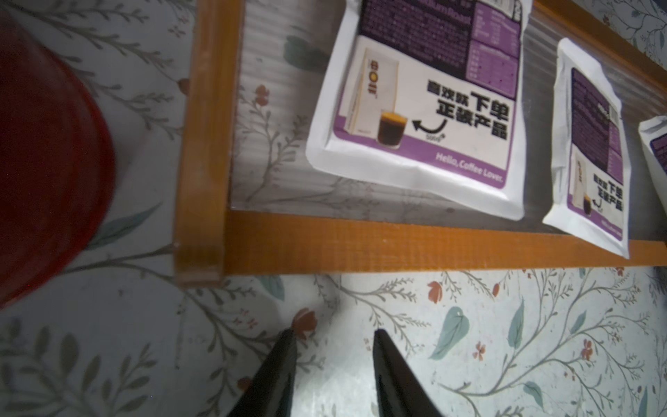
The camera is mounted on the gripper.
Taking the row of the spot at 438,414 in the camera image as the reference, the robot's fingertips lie above it.
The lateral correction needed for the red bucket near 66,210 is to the left.
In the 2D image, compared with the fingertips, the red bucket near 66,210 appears higher.
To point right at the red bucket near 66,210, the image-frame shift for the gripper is up.
